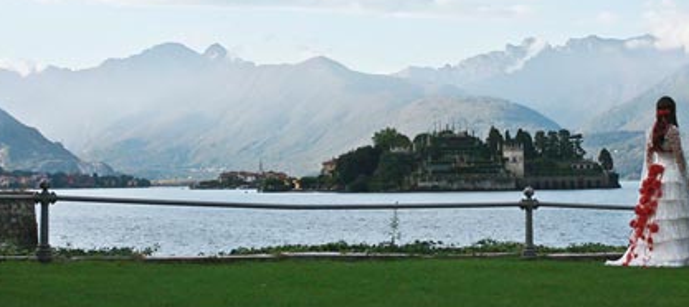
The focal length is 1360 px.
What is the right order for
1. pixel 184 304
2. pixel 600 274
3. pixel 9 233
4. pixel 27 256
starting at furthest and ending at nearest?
1. pixel 9 233
2. pixel 27 256
3. pixel 600 274
4. pixel 184 304

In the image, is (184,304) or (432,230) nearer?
(184,304)

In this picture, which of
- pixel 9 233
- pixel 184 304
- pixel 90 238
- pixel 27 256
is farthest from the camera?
pixel 90 238

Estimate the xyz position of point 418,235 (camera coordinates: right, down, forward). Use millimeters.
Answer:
(3200, 3518, 58574)

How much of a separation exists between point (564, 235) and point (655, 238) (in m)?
44.6

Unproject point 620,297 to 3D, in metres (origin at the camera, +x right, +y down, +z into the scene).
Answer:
(2.70, 1.41, 13.28)

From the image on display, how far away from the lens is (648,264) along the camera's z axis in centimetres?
1721

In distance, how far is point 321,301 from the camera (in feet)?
44.1

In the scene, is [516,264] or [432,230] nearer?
[516,264]

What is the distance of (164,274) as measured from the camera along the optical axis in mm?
16455

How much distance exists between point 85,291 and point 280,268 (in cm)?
340

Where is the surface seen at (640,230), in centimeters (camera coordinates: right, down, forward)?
(381, 99, 1749)

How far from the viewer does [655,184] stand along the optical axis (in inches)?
688

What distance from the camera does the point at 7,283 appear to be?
15358mm

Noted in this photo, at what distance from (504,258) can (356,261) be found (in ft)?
7.28

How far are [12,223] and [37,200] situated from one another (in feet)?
103

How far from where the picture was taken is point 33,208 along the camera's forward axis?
49.7 meters

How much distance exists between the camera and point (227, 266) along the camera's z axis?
17.8 metres

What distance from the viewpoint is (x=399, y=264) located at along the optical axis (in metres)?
17.7

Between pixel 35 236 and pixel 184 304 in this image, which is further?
pixel 35 236

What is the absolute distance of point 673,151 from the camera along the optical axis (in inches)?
690

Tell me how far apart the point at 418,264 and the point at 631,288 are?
3.90 meters

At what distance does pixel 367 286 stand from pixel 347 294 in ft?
2.70
